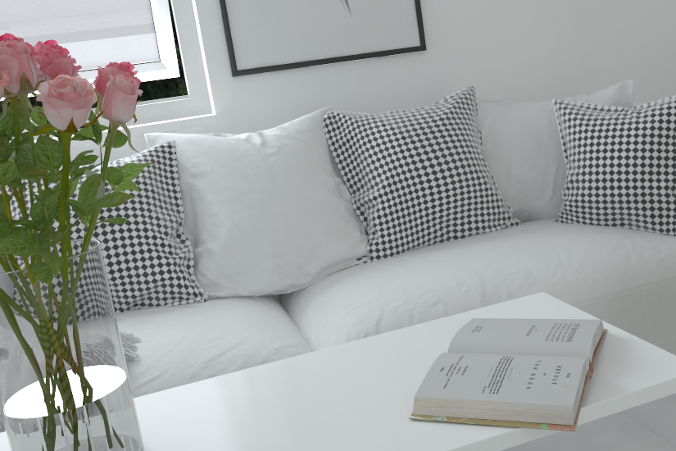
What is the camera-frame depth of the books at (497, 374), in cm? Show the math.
Opposite edges: (411, 417), (602, 324)
Physical size across the line of sight ≈ 32.9 cm
Size in the image = √((602 - 411)² + (417 - 324)²) = 212 px
Focal length ≈ 730 px
Depth = focal length × physical size / size in the image = 730 × 32.9 / 212 = 113.3 cm
